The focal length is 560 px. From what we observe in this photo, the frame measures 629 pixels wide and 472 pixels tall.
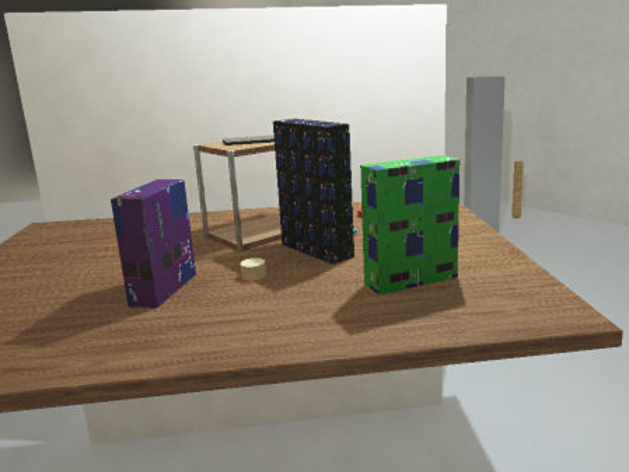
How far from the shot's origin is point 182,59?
1654 mm

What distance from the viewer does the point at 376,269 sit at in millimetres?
1011

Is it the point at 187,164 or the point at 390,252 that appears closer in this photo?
the point at 390,252

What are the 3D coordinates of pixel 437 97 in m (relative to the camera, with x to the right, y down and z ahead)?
(0.388, -0.438, 1.725)

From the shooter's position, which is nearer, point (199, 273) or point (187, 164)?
point (199, 273)

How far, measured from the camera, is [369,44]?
5.468ft

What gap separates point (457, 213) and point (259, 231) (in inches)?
21.34

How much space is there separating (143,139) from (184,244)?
2.333ft

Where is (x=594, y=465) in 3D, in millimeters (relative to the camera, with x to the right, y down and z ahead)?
(877, 721, 1694)

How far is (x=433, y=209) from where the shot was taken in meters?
1.013

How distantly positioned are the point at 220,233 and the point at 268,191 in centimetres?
41.3

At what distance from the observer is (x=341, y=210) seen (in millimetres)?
1169

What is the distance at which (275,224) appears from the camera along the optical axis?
4.750 feet

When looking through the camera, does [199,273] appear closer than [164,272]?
No

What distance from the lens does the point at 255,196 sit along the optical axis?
1788 millimetres

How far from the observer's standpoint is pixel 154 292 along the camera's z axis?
3.355ft

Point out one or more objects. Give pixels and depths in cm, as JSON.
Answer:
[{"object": "box", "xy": [409, 221], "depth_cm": 100.1}]

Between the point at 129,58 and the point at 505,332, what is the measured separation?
1.321m
